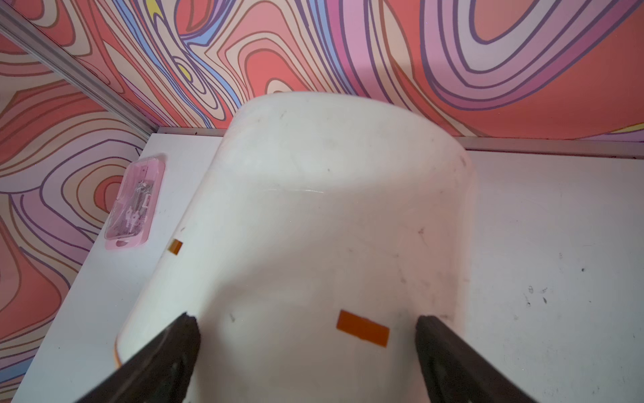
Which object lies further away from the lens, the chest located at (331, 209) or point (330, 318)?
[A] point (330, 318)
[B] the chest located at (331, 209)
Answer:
B
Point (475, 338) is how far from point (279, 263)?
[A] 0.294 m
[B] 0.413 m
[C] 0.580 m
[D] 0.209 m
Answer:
A
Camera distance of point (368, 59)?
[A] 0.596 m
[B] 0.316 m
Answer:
B
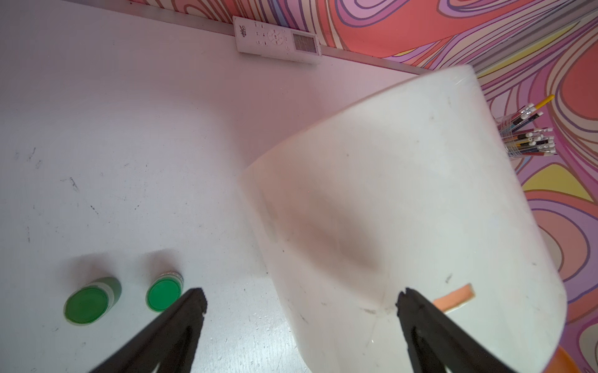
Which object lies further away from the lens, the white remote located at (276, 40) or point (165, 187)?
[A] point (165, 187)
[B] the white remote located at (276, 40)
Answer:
B
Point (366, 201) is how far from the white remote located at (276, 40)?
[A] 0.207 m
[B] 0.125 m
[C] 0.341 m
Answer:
C
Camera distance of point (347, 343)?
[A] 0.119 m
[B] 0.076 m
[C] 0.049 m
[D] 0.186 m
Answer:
A
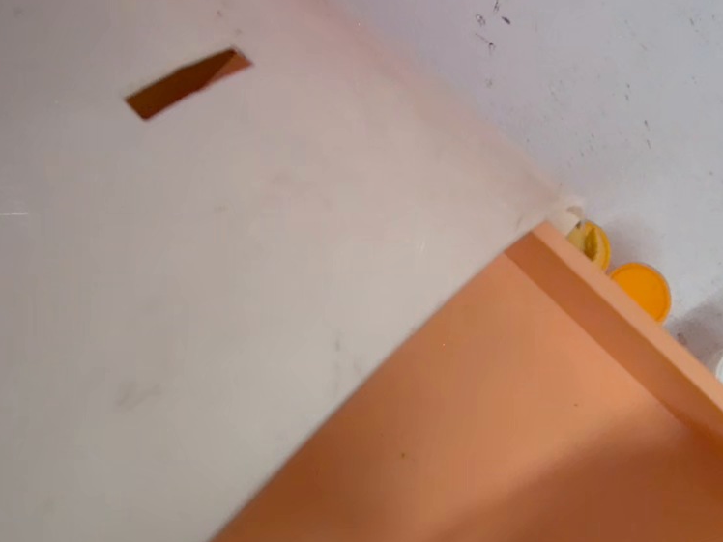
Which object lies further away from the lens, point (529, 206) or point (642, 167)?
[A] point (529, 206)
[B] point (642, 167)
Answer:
B
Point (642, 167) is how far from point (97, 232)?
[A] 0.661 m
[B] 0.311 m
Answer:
B
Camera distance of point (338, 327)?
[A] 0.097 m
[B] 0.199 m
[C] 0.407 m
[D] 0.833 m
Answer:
A
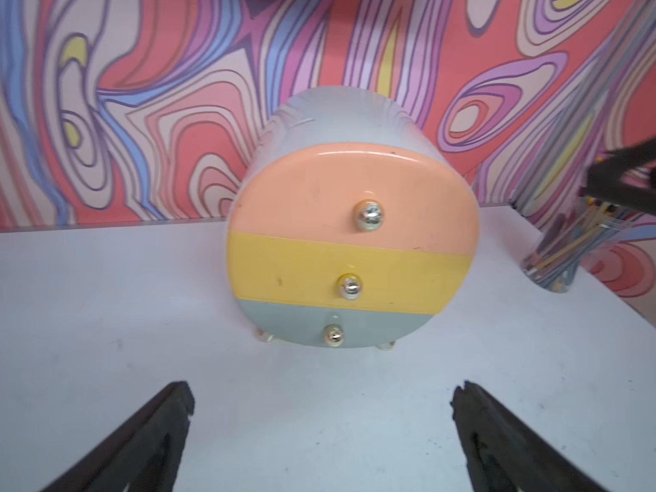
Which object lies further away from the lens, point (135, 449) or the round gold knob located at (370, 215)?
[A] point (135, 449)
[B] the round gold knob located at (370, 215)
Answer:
B
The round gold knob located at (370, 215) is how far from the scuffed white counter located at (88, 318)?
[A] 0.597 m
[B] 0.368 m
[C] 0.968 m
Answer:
B
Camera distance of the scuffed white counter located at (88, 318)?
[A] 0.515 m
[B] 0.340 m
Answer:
B
